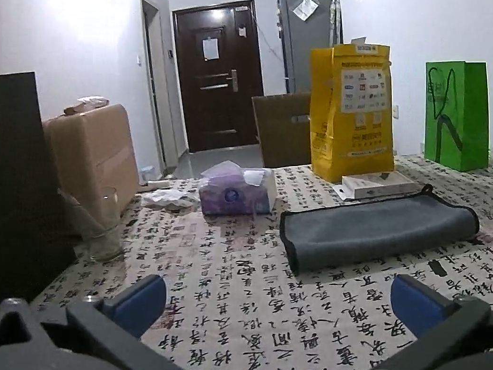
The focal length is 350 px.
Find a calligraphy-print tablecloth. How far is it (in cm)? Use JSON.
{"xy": [263, 316], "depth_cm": 37.5}
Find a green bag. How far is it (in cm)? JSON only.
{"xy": [456, 114], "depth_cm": 77.6}
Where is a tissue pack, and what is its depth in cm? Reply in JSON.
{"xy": [236, 193], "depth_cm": 65.1}
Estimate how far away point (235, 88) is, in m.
4.822
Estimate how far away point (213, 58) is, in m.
4.703
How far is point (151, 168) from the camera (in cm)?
314.5
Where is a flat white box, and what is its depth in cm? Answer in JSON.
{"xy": [375, 186], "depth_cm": 68.3}
